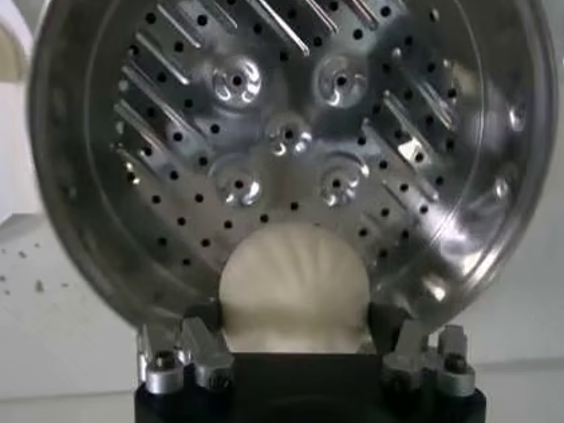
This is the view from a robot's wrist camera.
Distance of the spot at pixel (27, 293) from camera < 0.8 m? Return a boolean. true
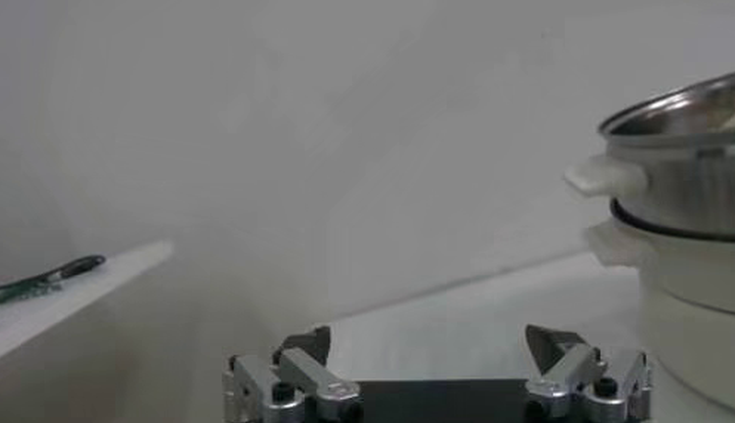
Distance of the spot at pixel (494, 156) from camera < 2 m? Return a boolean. true
